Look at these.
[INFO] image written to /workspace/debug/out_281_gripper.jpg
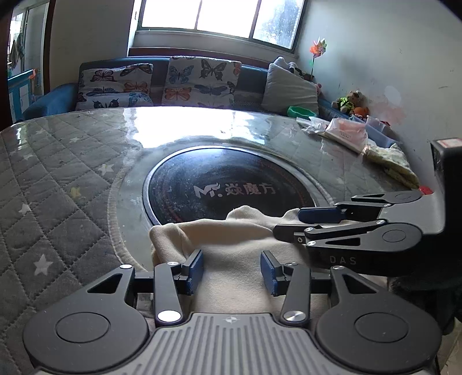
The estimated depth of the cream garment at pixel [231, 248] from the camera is 6.7 inches.
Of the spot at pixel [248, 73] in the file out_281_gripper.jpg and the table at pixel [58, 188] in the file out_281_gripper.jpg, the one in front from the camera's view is the table at pixel [58, 188] in the file out_281_gripper.jpg.
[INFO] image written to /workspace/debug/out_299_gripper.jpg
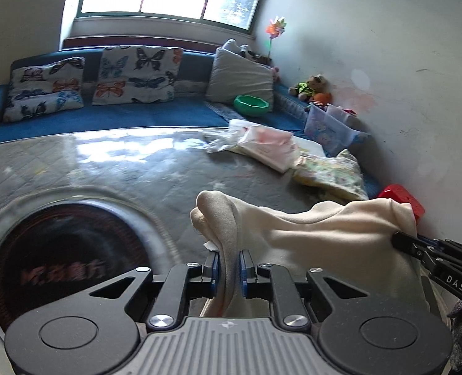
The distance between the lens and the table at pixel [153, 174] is 14.8 inches.
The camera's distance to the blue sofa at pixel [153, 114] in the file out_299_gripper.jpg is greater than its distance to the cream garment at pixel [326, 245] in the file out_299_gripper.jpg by 45.3 inches.
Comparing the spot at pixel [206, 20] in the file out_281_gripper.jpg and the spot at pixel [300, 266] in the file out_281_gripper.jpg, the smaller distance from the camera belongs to the spot at pixel [300, 266] in the file out_281_gripper.jpg.
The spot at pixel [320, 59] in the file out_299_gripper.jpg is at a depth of 66.7 inches.
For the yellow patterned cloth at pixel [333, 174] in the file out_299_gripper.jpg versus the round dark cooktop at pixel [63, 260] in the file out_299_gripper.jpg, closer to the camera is the round dark cooktop.
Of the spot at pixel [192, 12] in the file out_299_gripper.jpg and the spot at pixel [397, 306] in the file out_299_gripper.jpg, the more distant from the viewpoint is the spot at pixel [192, 12] in the file out_299_gripper.jpg.
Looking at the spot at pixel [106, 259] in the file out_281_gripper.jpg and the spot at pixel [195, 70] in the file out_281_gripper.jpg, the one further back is the spot at pixel [195, 70] in the file out_281_gripper.jpg.
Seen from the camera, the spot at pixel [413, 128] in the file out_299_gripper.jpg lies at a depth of 44.1 inches.
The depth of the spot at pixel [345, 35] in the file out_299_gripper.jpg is 56.0 inches.
